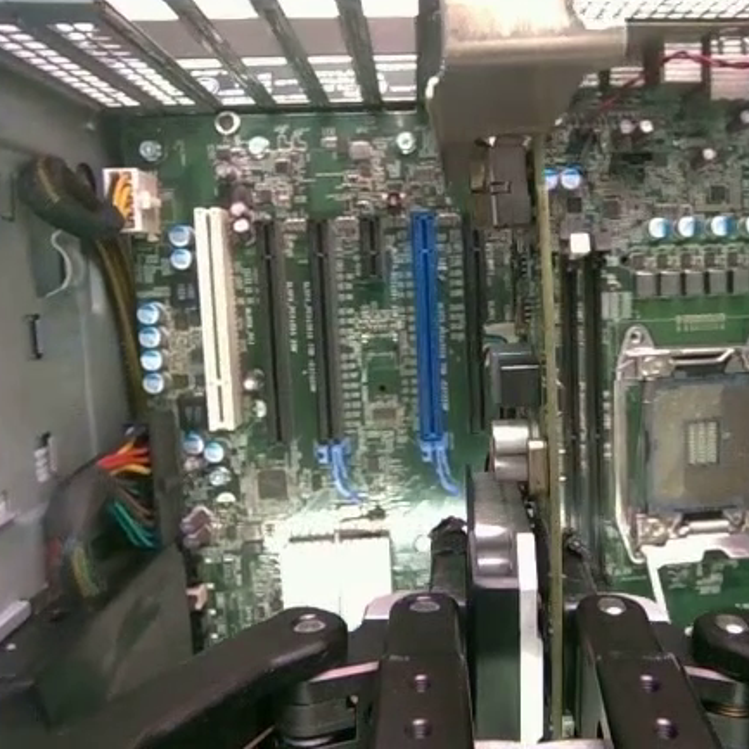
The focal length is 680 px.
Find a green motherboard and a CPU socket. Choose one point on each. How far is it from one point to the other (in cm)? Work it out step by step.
Green motherboard: at (701, 208), depth: about 28.4 cm
CPU socket: at (701, 421), depth: about 29.1 cm
Gap across the image: about 9.0 cm
Depth gap = 29.1 - 28.4 = 0.7 cm
Straight-line distance = sqrt(gap across the image^2 + depth gap^2) = sqrt(9.0^2 + 0.7^2) = 9.0 cm
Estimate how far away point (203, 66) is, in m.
0.216
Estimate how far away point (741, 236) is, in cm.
28.6
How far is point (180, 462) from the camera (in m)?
0.272
